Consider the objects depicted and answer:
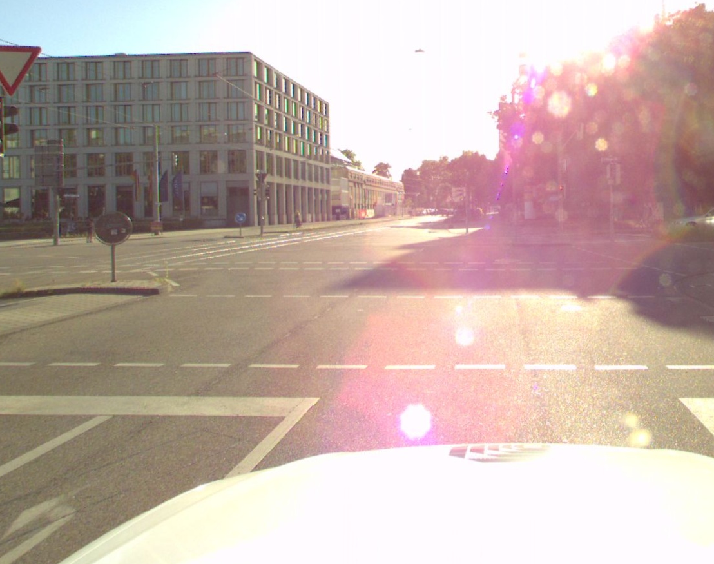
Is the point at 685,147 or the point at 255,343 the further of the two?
the point at 685,147

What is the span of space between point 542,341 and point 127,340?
502 centimetres

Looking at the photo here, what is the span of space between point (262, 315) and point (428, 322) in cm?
262

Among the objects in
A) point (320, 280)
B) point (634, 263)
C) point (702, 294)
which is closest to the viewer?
point (702, 294)

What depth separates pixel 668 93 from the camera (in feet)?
121

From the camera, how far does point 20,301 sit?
12.4m

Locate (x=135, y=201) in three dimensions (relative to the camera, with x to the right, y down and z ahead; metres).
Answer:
(-26.15, -10.15, 83.86)

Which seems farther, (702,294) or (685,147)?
(685,147)

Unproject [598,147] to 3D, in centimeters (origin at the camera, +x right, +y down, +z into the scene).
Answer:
(1666, -906, 4021)

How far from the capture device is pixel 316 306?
1071 centimetres

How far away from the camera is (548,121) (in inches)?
1902

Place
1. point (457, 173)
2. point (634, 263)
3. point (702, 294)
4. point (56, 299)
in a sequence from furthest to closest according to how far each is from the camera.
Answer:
point (457, 173)
point (634, 263)
point (56, 299)
point (702, 294)

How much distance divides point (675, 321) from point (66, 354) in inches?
297

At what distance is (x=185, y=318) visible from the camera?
10113 millimetres

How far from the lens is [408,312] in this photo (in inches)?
391

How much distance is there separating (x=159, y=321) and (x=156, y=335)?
3.57 feet

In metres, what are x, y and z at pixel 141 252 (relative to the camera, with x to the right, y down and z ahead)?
(-8.58, -1.36, 28.59)

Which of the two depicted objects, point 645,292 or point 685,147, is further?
point 685,147

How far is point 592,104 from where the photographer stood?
42.9m

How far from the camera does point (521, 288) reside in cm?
1203

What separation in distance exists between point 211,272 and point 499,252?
9.30 metres

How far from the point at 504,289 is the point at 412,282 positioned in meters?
2.37

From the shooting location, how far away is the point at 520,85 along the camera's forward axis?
47947 millimetres
